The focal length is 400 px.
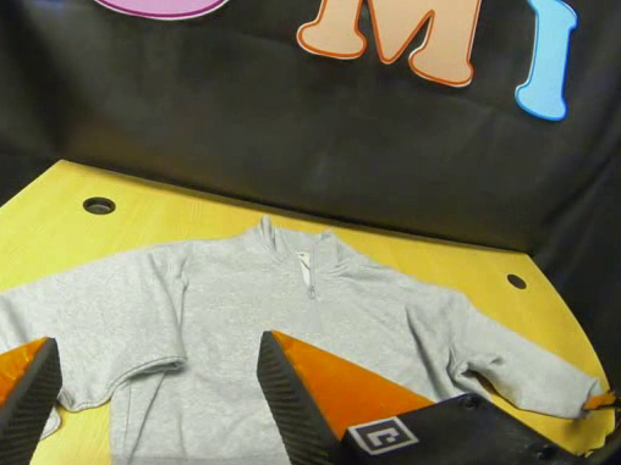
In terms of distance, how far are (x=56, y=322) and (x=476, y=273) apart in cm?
69.4

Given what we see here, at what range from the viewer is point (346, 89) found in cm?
57.2

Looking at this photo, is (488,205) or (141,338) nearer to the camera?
(141,338)

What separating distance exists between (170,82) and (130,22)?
4.95 inches

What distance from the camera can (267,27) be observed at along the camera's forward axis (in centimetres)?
49.5

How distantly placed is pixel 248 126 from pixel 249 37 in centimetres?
15.9

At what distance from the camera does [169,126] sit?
570 millimetres

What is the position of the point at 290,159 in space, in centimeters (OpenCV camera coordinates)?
(-3.1, -13.4, 63.1)

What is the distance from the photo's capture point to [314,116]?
59.1 centimetres

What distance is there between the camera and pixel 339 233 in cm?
69.8

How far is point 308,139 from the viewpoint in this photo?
61.4 cm

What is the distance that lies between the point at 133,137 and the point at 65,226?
214mm

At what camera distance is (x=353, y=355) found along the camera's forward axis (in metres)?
0.453

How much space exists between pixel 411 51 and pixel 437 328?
18.15 inches

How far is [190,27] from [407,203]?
50.1 centimetres

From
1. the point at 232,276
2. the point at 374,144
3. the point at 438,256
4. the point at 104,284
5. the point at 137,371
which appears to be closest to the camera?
the point at 137,371

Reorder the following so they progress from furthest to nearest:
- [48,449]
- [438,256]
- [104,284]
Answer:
[438,256] → [104,284] → [48,449]

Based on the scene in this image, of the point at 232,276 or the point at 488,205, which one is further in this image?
the point at 488,205

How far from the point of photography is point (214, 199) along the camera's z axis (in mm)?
662

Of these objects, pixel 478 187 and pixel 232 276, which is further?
pixel 478 187

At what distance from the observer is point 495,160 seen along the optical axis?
2.254ft

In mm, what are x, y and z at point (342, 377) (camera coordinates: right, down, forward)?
(14, 53, 120)

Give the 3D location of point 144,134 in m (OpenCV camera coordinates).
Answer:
(-0.265, -0.181, 0.574)
